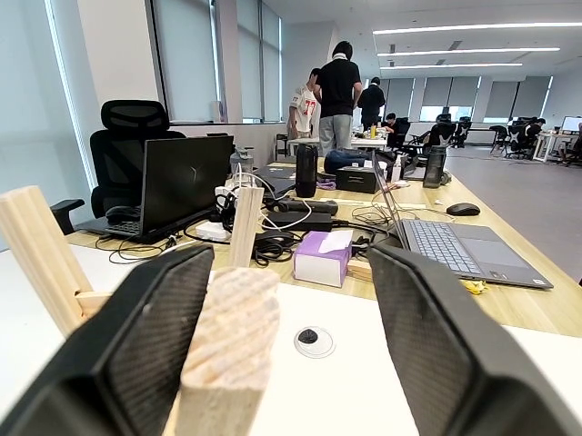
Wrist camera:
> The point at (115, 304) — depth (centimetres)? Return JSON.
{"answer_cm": 6.5}
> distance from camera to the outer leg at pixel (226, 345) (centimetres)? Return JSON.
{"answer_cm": 7.7}
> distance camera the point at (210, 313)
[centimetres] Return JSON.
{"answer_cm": 8.4}
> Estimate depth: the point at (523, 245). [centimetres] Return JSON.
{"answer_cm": 68.7}
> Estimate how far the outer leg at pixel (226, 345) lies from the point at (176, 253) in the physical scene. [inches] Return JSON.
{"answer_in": 1.2}
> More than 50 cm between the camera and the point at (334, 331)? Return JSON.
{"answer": false}
